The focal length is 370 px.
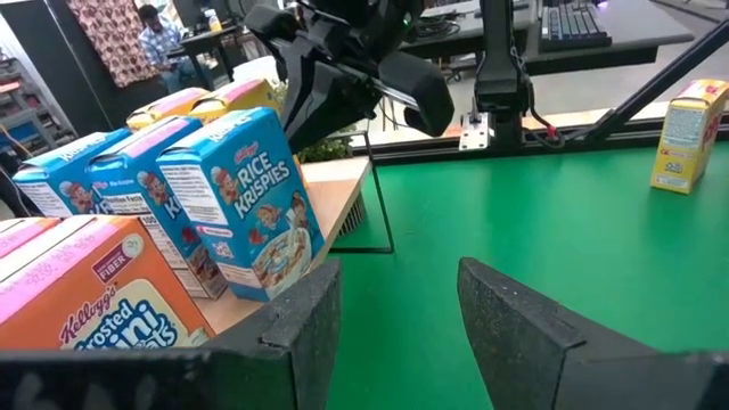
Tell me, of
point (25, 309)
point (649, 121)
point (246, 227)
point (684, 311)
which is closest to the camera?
point (25, 309)

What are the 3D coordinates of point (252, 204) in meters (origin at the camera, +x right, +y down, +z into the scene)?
(-0.074, -0.002, 0.236)

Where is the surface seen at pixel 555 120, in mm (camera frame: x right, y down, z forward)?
(366, -172, 716)

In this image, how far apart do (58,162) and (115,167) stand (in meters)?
0.067

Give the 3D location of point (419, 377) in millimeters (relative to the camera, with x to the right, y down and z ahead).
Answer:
(50, 162, 351)

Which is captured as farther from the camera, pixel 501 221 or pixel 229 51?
pixel 229 51

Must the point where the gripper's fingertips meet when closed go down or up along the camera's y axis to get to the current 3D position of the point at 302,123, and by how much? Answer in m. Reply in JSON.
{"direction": "up", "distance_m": 0.081}

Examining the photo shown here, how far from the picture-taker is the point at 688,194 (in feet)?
1.560

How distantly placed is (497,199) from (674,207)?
216mm

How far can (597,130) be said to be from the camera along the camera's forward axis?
0.603 m

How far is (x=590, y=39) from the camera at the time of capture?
0.878 m

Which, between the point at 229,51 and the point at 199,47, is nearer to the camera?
the point at 199,47

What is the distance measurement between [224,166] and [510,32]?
0.512 metres

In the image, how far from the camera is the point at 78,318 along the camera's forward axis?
132 millimetres

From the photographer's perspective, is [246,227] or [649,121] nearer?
[246,227]

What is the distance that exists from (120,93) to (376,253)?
5653 millimetres

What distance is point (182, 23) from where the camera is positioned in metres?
3.750

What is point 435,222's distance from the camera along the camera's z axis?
54.8 centimetres

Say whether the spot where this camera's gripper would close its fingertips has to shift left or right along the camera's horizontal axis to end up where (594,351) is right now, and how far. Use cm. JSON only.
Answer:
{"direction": "right", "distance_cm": 2.5}

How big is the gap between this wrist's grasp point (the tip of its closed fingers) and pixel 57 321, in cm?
12.0

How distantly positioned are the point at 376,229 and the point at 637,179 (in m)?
0.383

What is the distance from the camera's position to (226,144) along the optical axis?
217 mm

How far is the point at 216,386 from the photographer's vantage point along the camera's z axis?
37mm

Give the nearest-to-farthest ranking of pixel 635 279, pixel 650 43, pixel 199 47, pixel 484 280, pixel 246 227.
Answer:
1. pixel 484 280
2. pixel 246 227
3. pixel 635 279
4. pixel 650 43
5. pixel 199 47

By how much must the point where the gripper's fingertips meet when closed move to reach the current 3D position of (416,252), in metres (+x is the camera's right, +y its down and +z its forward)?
(0.056, 0.041, 0.393)

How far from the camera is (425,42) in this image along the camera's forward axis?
1.008 m

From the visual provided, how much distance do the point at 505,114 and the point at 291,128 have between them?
47.8 cm
